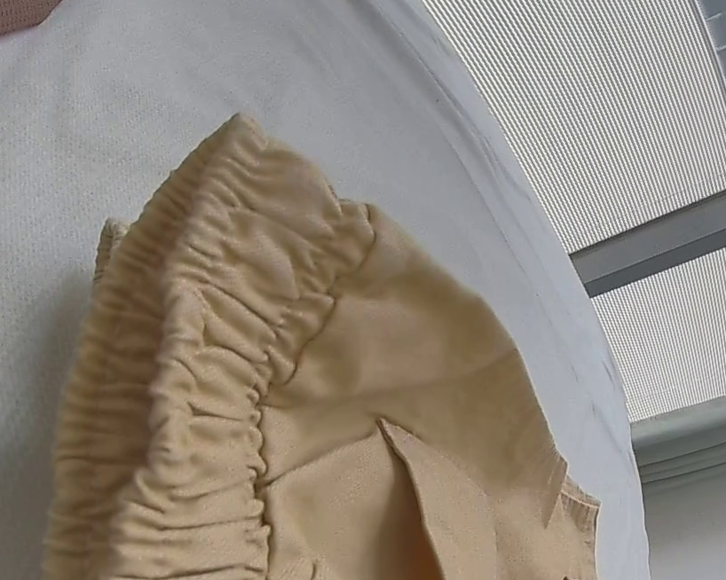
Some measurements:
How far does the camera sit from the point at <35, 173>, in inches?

4.5

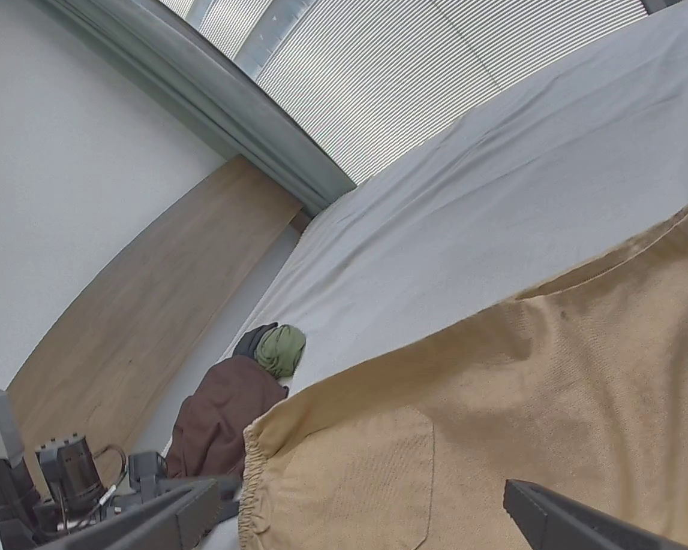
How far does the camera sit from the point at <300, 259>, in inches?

41.2

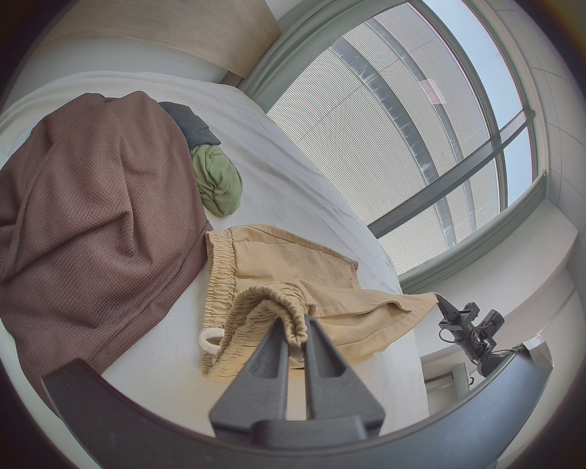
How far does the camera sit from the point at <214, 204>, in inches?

8.8

